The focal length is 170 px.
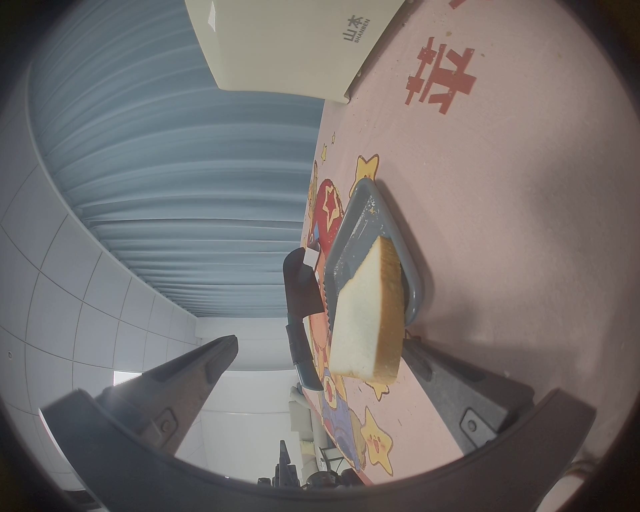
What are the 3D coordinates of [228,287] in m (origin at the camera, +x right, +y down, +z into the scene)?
(-1.228, 0.424, 2.140)

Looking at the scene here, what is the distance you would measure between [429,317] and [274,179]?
1104mm

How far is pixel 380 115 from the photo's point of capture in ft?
0.370

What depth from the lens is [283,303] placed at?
293.1 cm

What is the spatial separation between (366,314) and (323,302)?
211 millimetres

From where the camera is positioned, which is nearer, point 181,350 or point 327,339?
point 327,339

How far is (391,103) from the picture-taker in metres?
0.096

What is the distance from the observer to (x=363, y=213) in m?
0.143

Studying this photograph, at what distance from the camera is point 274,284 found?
7.169ft

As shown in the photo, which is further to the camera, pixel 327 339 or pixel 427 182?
pixel 327 339

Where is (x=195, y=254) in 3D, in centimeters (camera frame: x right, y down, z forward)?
(-119.6, -0.7, 144.4)

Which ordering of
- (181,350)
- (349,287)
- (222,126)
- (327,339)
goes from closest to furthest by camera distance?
(349,287), (327,339), (222,126), (181,350)

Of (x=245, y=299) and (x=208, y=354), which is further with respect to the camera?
(x=245, y=299)

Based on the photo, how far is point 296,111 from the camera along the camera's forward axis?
0.657 meters

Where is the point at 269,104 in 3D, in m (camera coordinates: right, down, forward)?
(-0.226, -0.678, 0.608)

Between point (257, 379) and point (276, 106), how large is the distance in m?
4.237

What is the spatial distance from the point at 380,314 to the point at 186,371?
3.49 inches

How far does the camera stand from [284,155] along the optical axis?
2.773ft

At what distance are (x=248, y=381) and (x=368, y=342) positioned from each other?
13.756ft

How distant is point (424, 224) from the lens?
0.082m

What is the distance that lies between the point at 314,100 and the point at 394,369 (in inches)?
36.93

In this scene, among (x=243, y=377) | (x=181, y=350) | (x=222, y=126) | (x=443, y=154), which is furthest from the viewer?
(x=243, y=377)

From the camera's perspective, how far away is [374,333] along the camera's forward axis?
3.01 inches
